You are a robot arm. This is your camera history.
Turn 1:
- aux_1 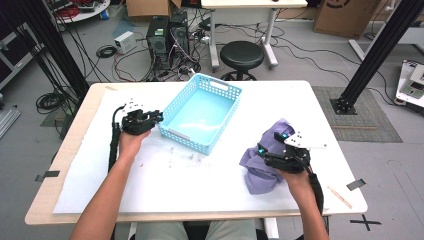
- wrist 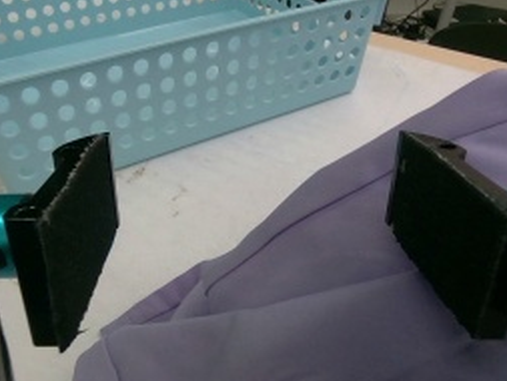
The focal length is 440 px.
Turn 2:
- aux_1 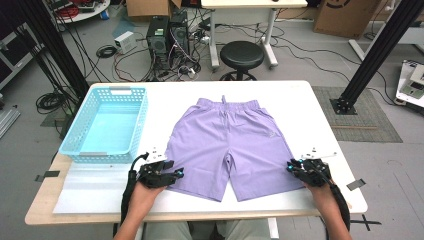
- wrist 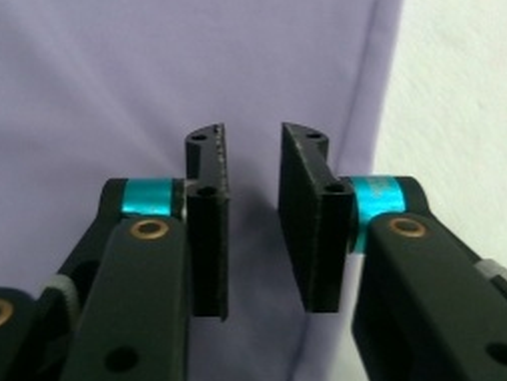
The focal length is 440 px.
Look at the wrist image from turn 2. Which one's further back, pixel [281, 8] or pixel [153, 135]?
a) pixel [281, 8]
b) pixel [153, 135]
a

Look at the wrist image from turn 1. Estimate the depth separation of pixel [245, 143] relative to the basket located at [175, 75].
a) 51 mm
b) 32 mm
a

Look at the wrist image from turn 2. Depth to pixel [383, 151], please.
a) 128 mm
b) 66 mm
a

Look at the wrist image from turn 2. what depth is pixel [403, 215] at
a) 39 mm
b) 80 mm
b

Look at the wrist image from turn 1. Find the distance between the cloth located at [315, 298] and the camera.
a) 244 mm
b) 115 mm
b

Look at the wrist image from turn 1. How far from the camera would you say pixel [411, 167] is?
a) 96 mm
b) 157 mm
a

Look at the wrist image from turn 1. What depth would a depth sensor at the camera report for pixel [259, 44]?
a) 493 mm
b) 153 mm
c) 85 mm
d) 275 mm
d

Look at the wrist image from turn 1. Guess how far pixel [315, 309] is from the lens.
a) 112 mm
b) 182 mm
a

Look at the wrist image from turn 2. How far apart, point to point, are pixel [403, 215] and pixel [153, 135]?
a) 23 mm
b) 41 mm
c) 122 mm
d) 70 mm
d

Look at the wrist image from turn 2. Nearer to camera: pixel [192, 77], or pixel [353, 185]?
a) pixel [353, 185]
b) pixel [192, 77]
a

